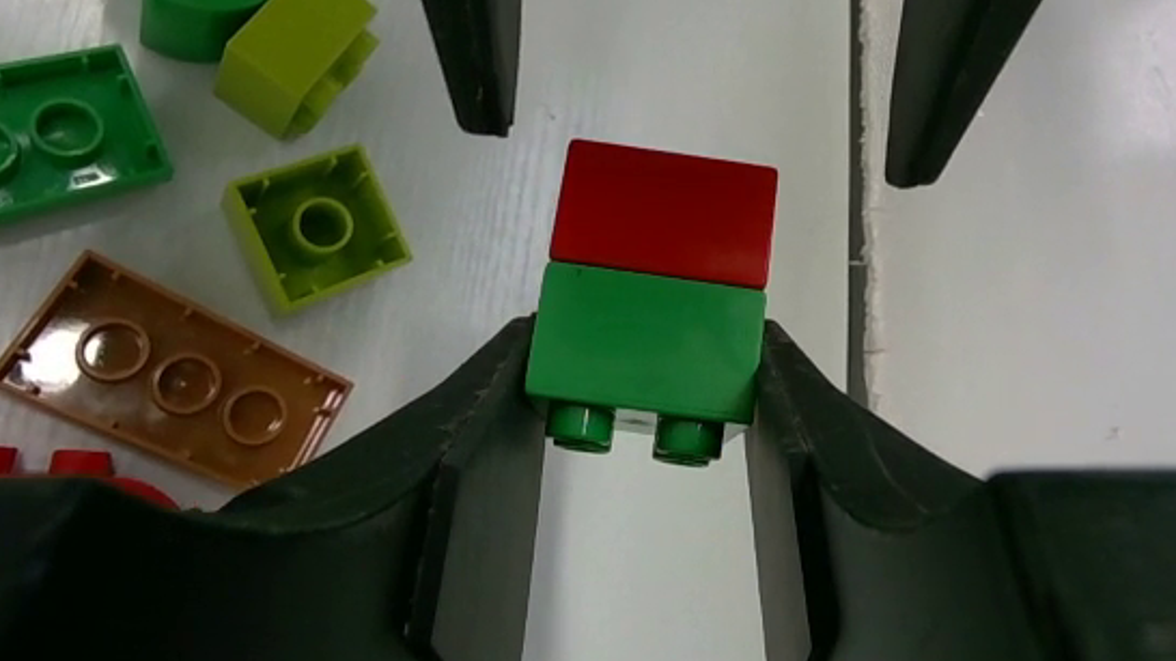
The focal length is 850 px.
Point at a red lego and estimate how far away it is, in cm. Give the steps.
Pixel: (666, 218)
Opposite edges: (559, 198), (772, 228)
Size in pixels = √((772 - 559)² + (228 - 198)²) = 215 px
True size ≈ 3.1 cm
Depth = focal length × true size / size in pixels = 850 × 3.1 / 215 = 12.3 cm
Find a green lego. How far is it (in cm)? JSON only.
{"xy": [645, 341], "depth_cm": 11.7}
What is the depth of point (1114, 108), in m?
0.442
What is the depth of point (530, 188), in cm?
25.2
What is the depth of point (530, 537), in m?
0.126
